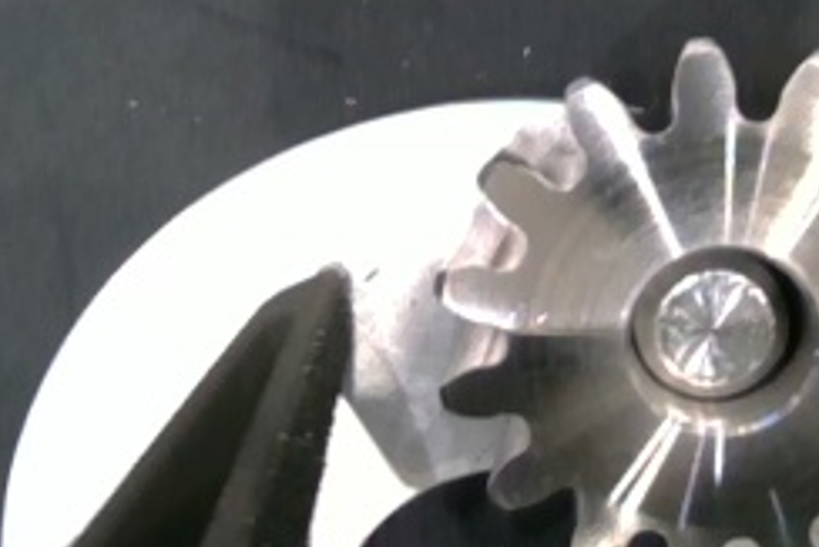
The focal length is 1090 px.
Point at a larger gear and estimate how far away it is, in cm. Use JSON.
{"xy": [696, 273], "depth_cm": 10.2}
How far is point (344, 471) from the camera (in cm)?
13.4
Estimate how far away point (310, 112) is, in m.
0.131
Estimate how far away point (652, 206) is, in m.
0.099
